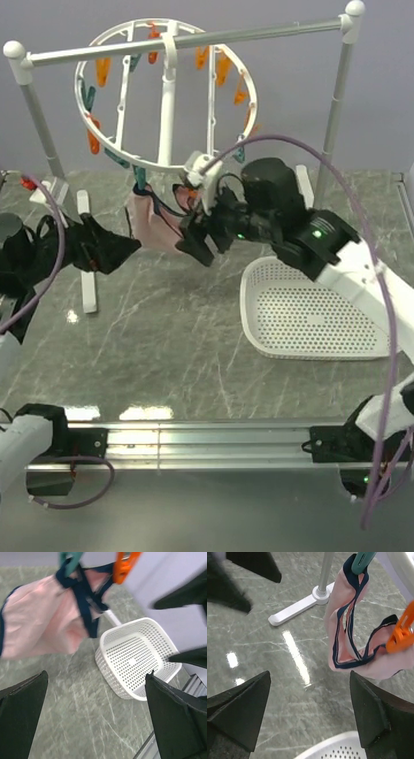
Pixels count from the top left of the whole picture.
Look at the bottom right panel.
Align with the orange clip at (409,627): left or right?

Right.

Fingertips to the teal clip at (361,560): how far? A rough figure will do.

14cm.

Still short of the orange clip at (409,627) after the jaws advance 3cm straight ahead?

Yes.

